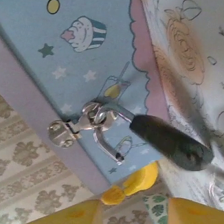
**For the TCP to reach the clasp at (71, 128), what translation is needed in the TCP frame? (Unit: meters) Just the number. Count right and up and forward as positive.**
-0.033, +0.002, +0.058

